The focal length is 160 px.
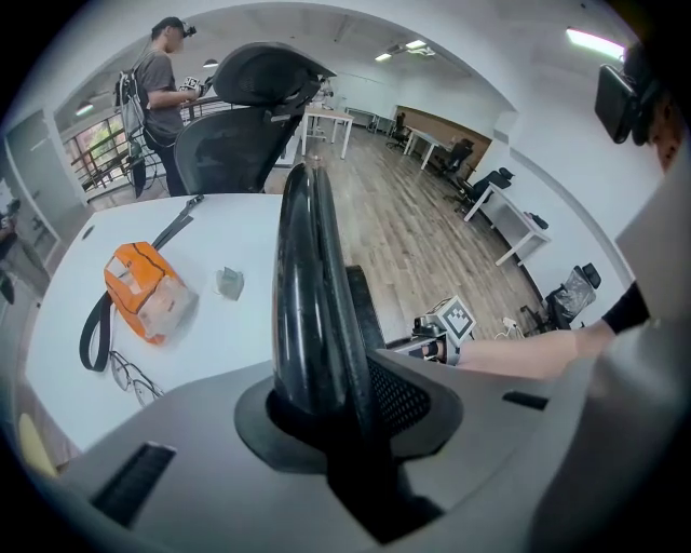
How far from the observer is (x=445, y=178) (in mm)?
3460

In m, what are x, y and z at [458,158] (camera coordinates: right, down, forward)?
(2.484, -2.515, 2.735)

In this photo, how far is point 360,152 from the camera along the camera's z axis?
3124 mm

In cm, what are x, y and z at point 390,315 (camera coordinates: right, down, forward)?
(32.6, 32.1, 114.5)

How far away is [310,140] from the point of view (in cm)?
306.2

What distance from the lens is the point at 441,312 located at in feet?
0.86

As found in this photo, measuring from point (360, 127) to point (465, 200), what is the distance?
550.2cm

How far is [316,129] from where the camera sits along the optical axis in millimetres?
3447

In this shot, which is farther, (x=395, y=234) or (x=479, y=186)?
(x=479, y=186)

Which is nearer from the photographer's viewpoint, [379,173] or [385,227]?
[385,227]

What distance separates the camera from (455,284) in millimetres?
1462

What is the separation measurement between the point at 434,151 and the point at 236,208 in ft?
16.26

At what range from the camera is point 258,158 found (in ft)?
1.71

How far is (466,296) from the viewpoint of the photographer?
1405 mm

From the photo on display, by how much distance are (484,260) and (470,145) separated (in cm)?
274.7

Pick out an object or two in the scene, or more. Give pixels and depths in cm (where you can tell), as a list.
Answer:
- office chair (238, 130)
- person (162, 77)
- orange pouch (146, 298)
- white table (215, 233): 32.7 cm

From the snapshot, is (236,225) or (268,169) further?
(268,169)

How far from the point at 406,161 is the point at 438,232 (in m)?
2.81
